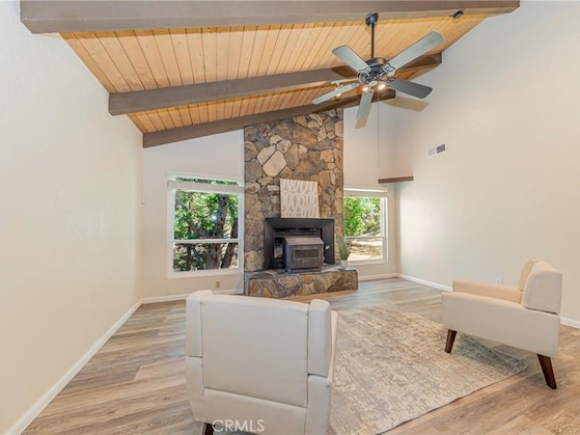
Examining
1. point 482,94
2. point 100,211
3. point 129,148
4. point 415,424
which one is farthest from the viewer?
point 482,94

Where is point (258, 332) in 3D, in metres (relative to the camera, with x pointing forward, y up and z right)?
(1.24, -0.56, -0.15)

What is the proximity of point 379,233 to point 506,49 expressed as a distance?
147 inches

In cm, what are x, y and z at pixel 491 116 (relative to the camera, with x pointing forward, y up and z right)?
(386, 156, 312)

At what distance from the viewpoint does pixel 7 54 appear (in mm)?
1452

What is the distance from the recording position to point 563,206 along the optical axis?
3.08m

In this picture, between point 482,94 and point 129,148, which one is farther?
point 482,94

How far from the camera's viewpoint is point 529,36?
338 cm

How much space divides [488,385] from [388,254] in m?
3.93

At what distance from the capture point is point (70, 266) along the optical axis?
2026 millimetres

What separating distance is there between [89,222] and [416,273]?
18.0ft

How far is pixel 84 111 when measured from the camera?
2.25 meters

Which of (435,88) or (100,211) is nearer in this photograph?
(100,211)

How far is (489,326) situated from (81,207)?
11.8 ft

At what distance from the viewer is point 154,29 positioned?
1.85 m

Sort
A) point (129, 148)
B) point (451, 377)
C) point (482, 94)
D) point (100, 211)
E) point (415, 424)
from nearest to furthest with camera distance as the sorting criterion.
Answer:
point (415, 424) → point (451, 377) → point (100, 211) → point (129, 148) → point (482, 94)

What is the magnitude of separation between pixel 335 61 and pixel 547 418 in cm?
388

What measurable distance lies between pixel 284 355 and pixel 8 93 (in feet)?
6.78

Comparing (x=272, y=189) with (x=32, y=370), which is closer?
(x=32, y=370)

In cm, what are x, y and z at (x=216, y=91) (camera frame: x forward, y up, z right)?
(295, 145, -85)

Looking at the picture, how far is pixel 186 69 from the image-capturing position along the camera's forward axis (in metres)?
2.58

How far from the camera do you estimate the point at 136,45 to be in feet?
6.92

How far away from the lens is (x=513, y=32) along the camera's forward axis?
357cm
